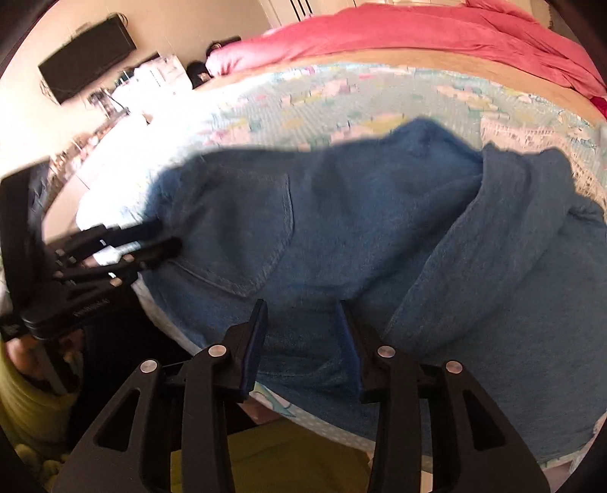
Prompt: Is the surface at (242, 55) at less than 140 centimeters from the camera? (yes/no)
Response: yes

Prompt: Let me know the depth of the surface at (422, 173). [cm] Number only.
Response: 14.5

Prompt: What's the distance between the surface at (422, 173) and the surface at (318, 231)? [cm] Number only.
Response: 8.8

